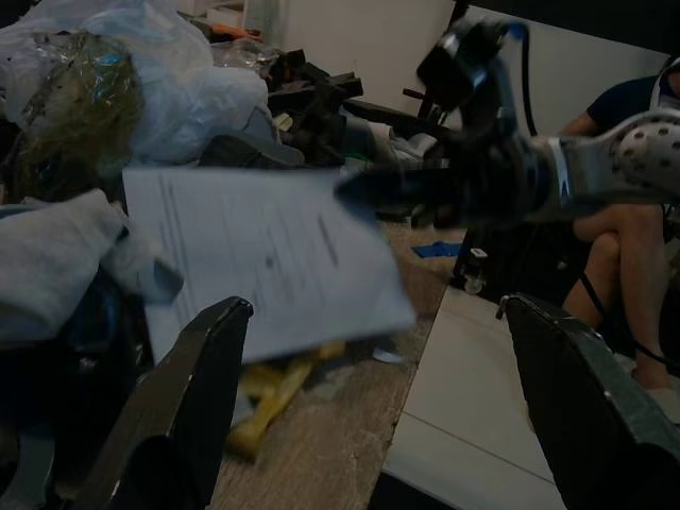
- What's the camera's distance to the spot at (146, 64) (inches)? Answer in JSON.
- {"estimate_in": 11.5}
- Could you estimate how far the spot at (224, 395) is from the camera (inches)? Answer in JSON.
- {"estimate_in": 3.4}
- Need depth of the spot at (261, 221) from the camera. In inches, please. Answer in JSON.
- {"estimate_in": 9.4}
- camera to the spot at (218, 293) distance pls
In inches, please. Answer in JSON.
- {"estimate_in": 8.1}
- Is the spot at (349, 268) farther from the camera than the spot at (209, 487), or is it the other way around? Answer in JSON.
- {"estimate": "spot at (349, 268)"}
